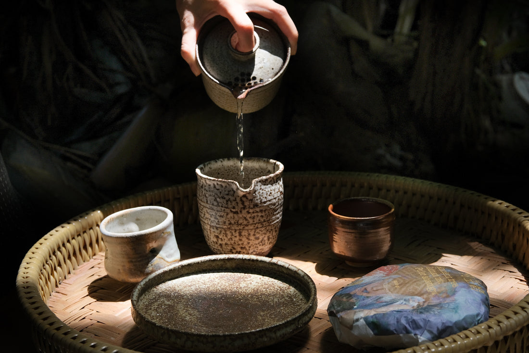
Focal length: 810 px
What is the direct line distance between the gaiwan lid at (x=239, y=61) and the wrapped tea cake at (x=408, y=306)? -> The distance is about 31.4 cm.
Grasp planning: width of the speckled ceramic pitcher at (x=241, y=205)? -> Probably around 8.6 cm.
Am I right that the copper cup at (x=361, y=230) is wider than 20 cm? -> no
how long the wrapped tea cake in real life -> Around 13.8 cm, longest side.
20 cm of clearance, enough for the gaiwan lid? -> yes
